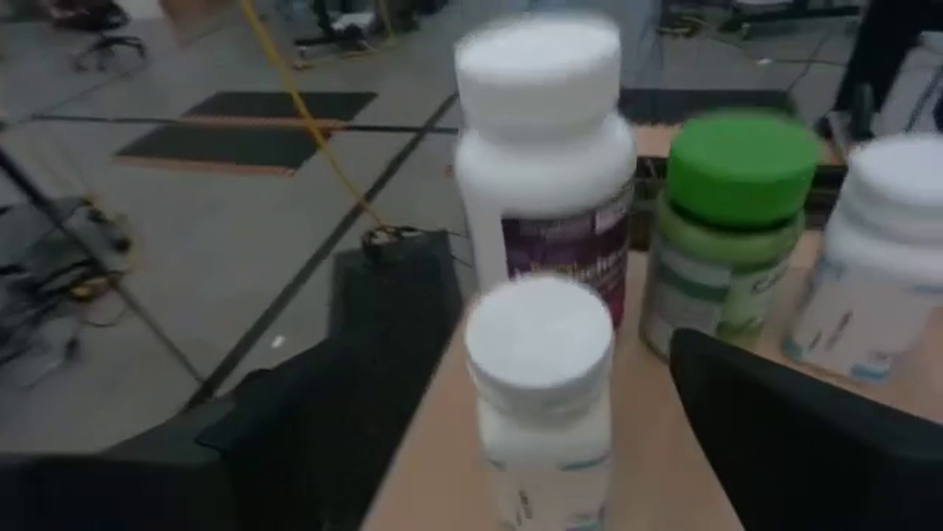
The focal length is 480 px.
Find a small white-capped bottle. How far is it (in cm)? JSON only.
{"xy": [538, 387], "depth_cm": 11.3}
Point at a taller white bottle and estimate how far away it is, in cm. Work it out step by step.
Position in the image: (548, 162)
Endpoints: (456, 168), (634, 168)
Span in the image = 634 − 456 = 178 px
Physical span ≈ 5.9 cm
Distance = focal length × physical span ÷ span in the image = 480 × 5.9 ÷ 178 = 15.9 cm
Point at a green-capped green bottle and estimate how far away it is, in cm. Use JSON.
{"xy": [731, 235], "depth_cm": 15.5}
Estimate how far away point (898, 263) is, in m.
0.153
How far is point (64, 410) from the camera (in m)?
1.462
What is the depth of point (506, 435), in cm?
12.3
